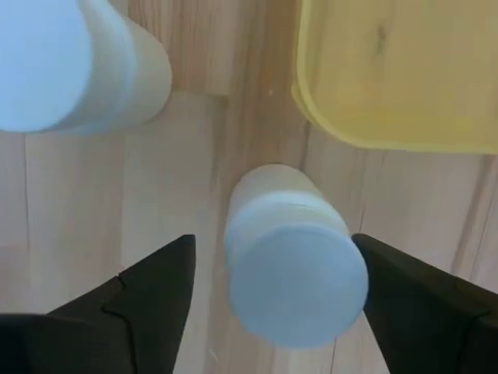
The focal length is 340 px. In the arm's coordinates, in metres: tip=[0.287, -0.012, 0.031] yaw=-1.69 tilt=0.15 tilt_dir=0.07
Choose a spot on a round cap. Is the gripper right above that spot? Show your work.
Round cap: at (10, 50)
Going straight down, the gripper lands at: (274, 245)
Gap right in the picture: about -0.060 m
Gap up in the picture: about 0.054 m
Picture right, in the arm's axes = (cos(yaw), sin(yaw)) = (cos(-1.69), sin(-1.69)) = (-0.119, -0.993)
Picture up, in the arm's axes = (-sin(yaw), cos(yaw)) = (0.993, -0.119)
Move = gap right * picture right + gap up * picture up = -0.060 * (-0.119, -0.993) + 0.054 * (0.993, -0.119) = (0.061, 0.053) m
New position = tip + move = (0.287, -0.012) + (0.061, 0.053) = (0.348, 0.041) m
Length of the move = sqrt(0.061^2 + 0.053^2) = 0.081 m
Lined up (within 0.02 m)? 0.081 >= 0.02, so no
